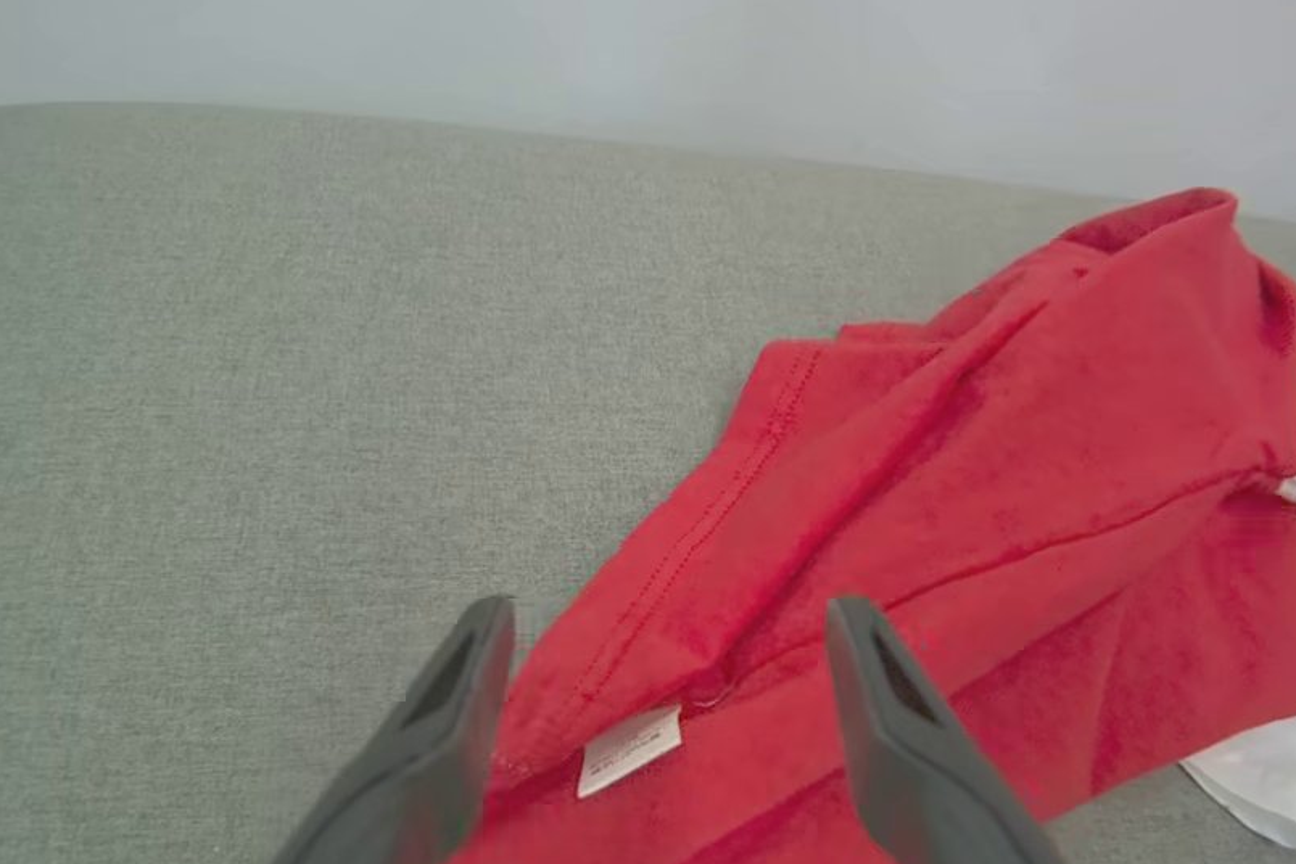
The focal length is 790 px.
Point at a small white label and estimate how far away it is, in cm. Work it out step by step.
Pixel: (630, 745)
Edge pixels: (580, 774), (679, 719)
Apparent size = sqrt((679 - 580)^2 + (774 - 719)^2) = 113 px
Real size: about 2.5 cm
Depth = focal length * real size / apparent size = 790 * 2.5 / 113 = 17.5 cm
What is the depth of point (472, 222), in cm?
30.1
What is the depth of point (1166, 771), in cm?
21.7
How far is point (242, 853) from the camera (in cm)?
17.6
